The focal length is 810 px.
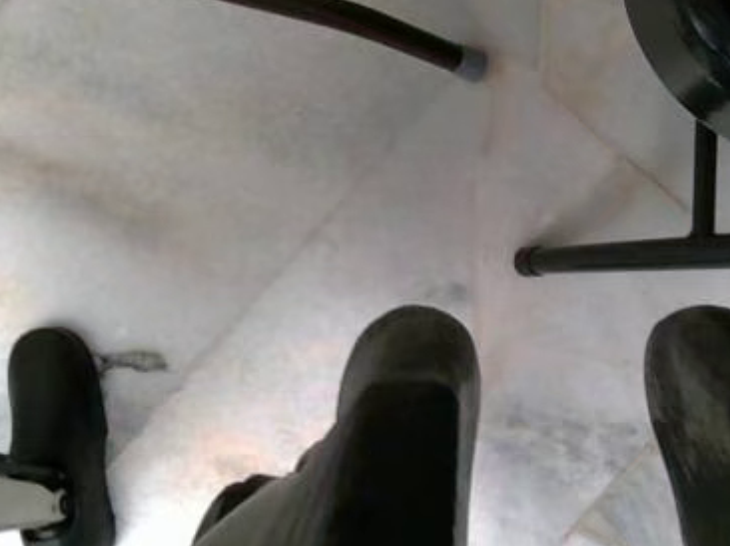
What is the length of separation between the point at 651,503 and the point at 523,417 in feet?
0.41

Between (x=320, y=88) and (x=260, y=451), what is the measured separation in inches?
11.59

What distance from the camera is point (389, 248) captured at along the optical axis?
0.65 m

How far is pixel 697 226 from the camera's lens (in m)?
0.47

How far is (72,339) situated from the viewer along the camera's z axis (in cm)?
67.7

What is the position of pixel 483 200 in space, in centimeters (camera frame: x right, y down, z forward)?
(9.6, -5.8, 64.5)

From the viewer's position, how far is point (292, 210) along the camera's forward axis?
661mm

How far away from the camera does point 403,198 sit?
652 millimetres

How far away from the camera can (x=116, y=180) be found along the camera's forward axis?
26.61 inches

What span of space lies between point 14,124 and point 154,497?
318mm

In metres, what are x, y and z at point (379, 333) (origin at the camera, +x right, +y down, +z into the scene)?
(0.002, 0.008, 0.101)

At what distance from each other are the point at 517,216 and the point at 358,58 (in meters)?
0.18

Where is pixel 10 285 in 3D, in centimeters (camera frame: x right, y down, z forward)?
(-28.1, 1.1, 68.8)

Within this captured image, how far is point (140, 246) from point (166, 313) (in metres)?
0.06

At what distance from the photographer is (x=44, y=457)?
2.112 feet

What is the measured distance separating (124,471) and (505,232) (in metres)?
0.36

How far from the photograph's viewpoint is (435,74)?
648 mm

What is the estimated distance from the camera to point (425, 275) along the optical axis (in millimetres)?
650
